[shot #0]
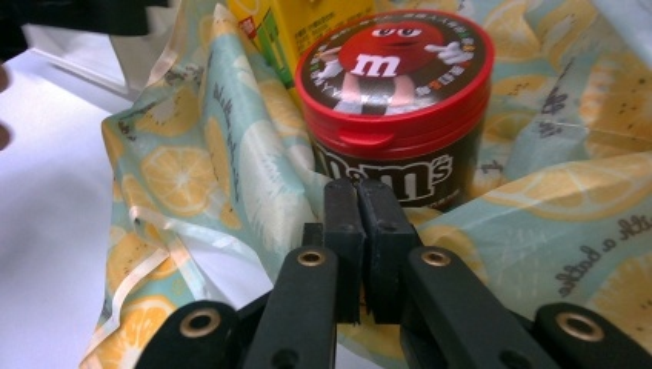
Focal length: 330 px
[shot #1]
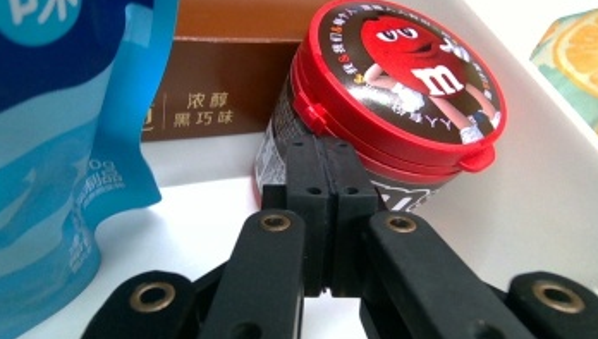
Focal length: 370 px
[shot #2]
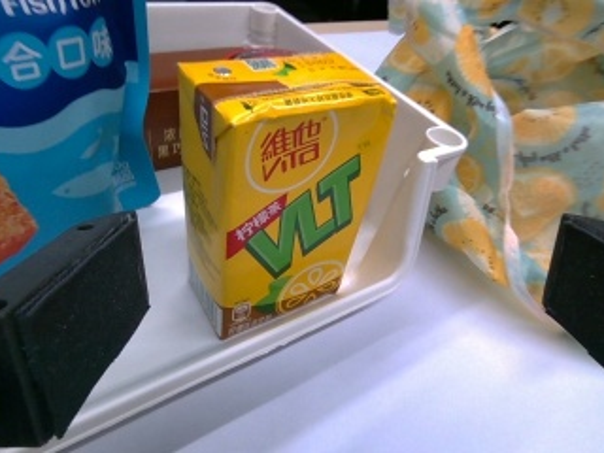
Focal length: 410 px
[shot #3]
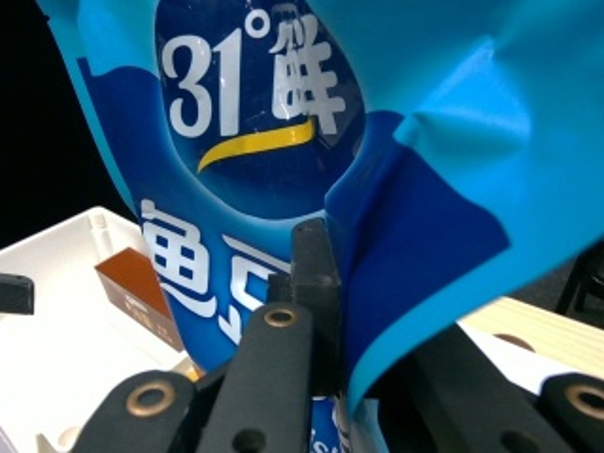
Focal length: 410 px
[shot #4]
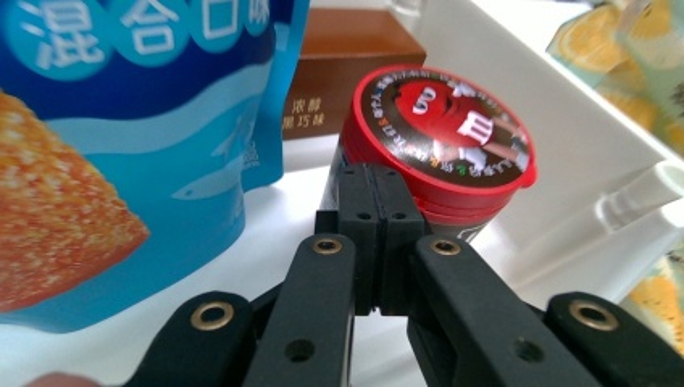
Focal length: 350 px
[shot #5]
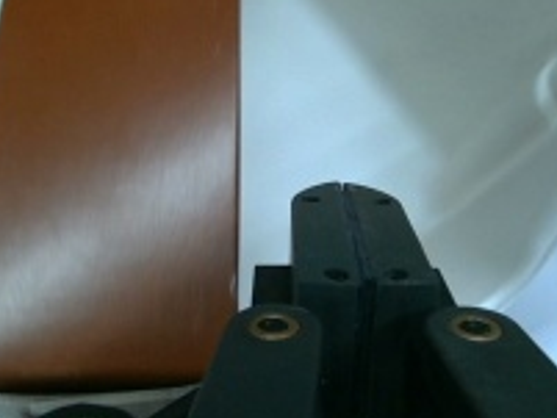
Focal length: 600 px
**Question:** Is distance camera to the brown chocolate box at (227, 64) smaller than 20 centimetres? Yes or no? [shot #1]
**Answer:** Yes.

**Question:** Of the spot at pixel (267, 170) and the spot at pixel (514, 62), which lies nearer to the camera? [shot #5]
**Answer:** The spot at pixel (514, 62).

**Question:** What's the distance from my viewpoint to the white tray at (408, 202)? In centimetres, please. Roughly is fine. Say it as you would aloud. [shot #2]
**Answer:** Eighteen centimetres.

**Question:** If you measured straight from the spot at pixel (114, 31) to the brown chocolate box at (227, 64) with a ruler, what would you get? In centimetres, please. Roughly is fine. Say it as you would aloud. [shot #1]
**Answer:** Six centimetres.

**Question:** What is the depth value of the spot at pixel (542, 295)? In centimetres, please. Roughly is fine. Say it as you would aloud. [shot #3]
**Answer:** One hundred thirty-six centimetres.

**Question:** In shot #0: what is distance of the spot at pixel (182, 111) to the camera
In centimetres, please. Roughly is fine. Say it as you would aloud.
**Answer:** Nineteen centimetres.

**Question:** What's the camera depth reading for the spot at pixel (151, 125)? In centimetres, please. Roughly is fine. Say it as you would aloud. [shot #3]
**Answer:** Thirteen centimetres.

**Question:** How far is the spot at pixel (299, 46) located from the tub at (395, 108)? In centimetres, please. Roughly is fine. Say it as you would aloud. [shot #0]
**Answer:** Six centimetres.

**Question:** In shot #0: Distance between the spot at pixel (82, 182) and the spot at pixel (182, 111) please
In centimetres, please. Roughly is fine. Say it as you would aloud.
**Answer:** Ten centimetres.

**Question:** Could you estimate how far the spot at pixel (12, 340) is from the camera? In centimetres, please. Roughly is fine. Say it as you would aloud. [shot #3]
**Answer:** Forty-four centimetres.

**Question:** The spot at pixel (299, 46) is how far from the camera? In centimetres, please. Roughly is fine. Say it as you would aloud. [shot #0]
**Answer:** Thirteen centimetres.

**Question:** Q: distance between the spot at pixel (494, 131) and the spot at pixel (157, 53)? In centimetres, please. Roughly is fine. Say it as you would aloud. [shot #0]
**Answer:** Twenty-one centimetres.

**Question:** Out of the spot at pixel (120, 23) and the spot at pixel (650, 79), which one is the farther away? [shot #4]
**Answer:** The spot at pixel (650, 79).

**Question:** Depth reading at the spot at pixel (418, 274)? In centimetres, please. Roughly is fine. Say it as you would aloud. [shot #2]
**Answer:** Twenty-three centimetres.

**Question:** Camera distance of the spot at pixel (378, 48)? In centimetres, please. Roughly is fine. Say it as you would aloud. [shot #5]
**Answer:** Nineteen centimetres.

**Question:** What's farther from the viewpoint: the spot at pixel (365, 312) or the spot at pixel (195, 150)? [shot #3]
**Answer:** The spot at pixel (195, 150).

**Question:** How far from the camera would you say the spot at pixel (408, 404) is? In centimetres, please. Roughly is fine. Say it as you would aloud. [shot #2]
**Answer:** Seventeen centimetres.

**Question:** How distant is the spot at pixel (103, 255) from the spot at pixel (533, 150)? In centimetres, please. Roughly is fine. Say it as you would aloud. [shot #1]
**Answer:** Fifteen centimetres.

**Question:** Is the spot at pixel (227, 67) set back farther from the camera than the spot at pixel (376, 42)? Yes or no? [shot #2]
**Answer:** No.

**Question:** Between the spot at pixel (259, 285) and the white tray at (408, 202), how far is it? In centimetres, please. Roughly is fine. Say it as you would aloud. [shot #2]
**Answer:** Seven centimetres.

